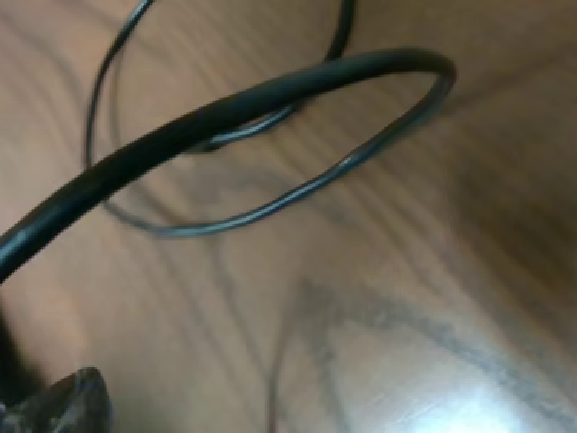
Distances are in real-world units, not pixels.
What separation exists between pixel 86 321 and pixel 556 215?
9.55 inches

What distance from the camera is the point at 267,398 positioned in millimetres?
200

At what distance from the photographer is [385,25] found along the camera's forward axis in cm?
19.0

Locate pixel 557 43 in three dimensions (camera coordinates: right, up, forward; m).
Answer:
(0.085, 0.055, 0.150)

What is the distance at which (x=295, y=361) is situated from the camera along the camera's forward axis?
7.63 inches

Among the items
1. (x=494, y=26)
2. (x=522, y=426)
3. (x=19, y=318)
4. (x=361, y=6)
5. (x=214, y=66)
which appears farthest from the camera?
(x=19, y=318)

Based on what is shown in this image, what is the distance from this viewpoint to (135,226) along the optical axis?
0.872 feet

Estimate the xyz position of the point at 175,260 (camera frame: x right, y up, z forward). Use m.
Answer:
(-0.053, -0.021, 0.244)

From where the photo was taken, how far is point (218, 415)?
0.214 m

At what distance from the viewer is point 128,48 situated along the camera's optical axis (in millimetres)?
294

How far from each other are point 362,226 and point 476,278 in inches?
1.82

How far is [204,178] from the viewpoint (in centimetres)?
24.0

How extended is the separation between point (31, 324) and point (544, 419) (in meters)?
0.292

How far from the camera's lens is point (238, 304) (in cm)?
21.6

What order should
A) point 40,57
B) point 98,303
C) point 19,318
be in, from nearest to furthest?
point 98,303
point 19,318
point 40,57

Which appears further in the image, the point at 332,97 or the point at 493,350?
the point at 332,97

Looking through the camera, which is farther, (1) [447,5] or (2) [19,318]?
(2) [19,318]

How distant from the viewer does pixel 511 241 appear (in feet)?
0.493

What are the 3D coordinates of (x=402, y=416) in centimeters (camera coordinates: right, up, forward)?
(3.9, -6.8, 16.4)

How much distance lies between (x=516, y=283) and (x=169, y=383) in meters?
0.163

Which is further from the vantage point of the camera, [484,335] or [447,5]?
[447,5]

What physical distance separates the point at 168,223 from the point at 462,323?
0.153 metres

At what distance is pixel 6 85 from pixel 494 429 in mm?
389
